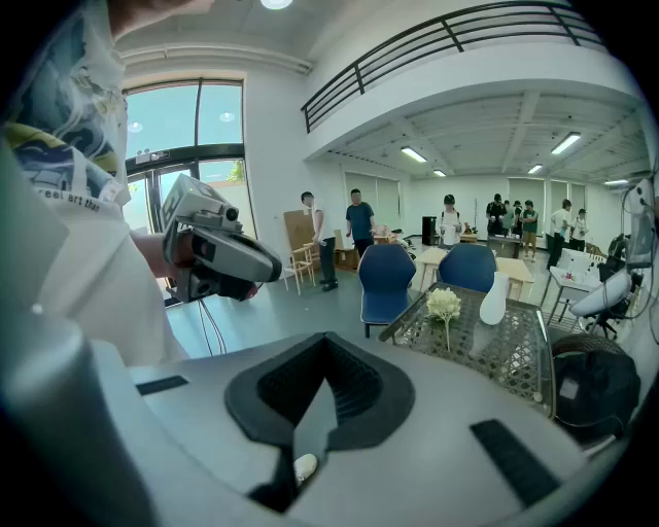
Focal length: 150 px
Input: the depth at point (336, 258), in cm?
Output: 377.1 cm
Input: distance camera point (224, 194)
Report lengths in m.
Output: 2.578 m
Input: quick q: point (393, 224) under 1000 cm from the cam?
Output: yep
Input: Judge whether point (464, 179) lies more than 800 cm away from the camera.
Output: nope
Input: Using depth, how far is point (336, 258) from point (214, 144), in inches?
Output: 141.4 in
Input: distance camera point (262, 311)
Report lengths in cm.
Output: 202.5 cm
